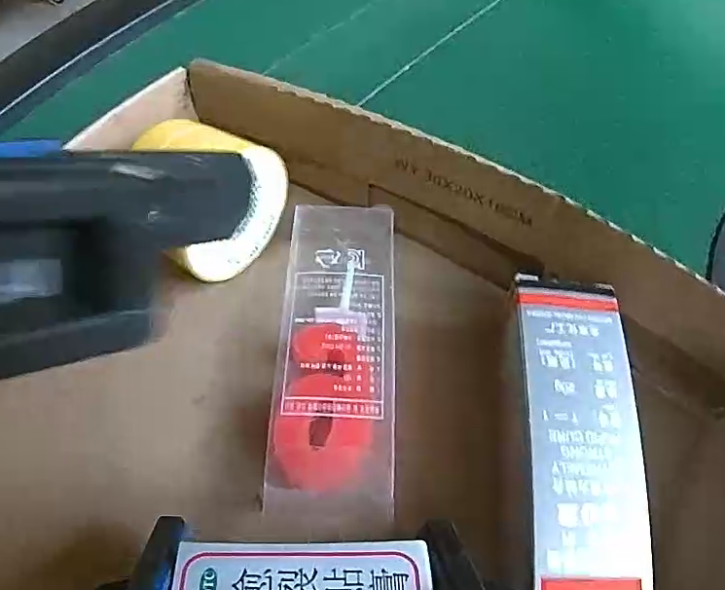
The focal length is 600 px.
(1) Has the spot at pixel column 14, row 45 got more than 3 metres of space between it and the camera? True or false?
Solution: False
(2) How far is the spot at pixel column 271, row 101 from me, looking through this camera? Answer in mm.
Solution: Approximately 175 millimetres
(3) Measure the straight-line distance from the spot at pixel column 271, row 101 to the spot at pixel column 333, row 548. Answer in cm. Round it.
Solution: Approximately 13 centimetres
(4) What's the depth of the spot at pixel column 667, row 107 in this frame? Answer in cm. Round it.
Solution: Approximately 24 centimetres
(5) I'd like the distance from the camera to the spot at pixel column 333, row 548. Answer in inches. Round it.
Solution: Approximately 4 inches
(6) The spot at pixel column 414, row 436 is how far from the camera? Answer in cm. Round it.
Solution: Approximately 14 centimetres
